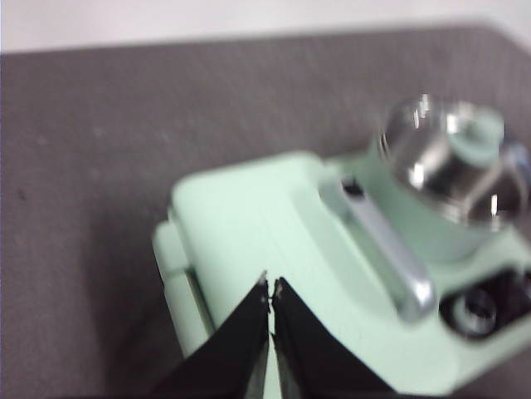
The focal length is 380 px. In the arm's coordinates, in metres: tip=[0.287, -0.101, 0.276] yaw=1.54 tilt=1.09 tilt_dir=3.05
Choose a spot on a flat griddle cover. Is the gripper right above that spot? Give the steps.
Flat griddle cover: pixel (250, 225)
Where the gripper would land: below the picture
Gap right in the picture ≈ -0.002 m
Gap up in the picture ≈ 0.145 m
Picture right, in the arm's axes = (cos(yaw), sin(yaw)) = (cos(1.54), sin(1.54)) = (0.031, 1.000)
Picture up, in the arm's axes = (-sin(yaw), cos(yaw)) = (-1.000, 0.031)
Move = gap right × picture right + gap up × picture up = -0.002 × (0.031, 1.000) + 0.145 × (-1.000, 0.031) = (-0.145, 0.002) m
Target = tip + move = (0.287, -0.101) + (-0.145, 0.002) = (0.142, -0.099) m
Length of the move = √((-0.145)² + 0.002²) = 0.145 m
Lined up (within 0.02 m)? 0.145 ≥ 0.02, so no
